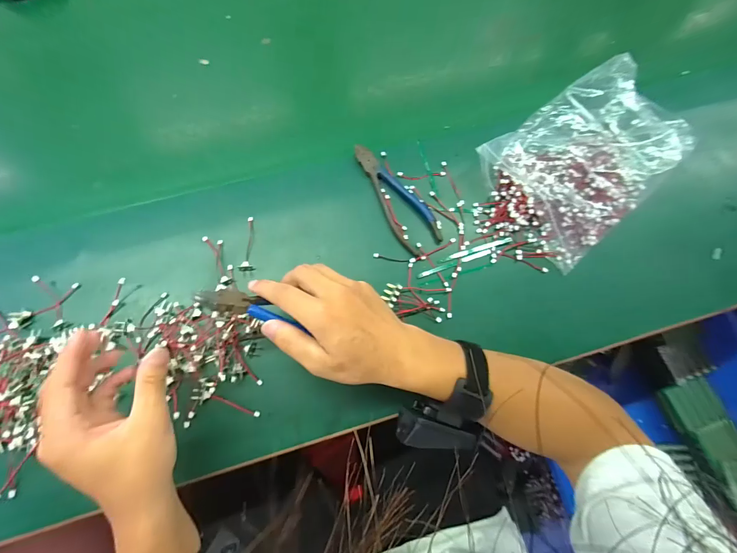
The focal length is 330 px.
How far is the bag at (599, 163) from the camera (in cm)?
38.4
